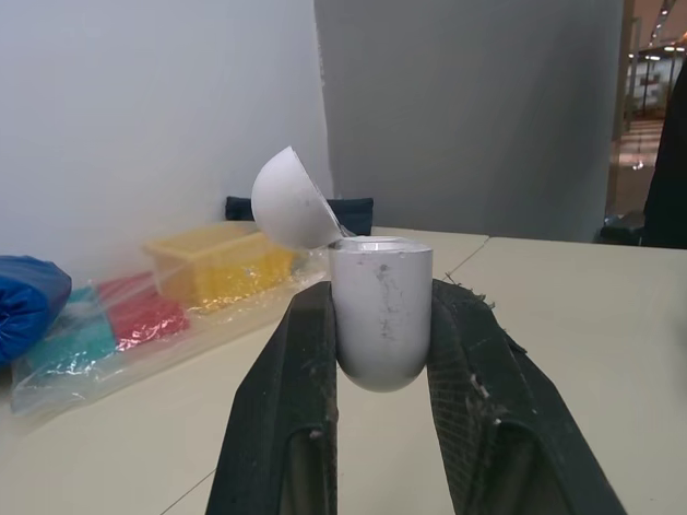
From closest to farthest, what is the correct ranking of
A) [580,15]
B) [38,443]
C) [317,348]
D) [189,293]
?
[317,348]
[38,443]
[189,293]
[580,15]

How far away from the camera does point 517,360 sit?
67 mm

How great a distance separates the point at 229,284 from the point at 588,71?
0.837 metres

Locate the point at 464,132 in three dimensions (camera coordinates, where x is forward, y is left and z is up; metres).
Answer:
(0.842, -0.238, 0.245)

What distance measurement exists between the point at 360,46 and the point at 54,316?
28.76 inches

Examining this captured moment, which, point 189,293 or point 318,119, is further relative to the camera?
point 318,119

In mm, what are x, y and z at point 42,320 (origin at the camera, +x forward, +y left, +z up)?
(370, 262, -55)

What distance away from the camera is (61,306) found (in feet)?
1.423

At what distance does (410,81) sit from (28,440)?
2.618 ft

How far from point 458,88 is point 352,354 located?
844mm

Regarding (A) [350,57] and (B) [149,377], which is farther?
(A) [350,57]

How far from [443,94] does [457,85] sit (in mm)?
28

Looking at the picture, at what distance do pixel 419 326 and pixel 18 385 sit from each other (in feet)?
1.313

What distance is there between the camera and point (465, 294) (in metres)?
0.082

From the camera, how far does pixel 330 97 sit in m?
0.919

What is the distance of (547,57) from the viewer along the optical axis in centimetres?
81.3

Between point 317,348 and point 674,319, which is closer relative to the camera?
point 317,348

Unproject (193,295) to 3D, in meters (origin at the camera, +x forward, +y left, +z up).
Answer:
(0.469, 0.164, -0.042)

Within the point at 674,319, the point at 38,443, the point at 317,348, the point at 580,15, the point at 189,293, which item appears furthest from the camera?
the point at 580,15

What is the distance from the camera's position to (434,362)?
0.081 metres

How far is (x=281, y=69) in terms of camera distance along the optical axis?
82.4cm

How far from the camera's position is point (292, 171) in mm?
87

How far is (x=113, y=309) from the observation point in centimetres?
45.1
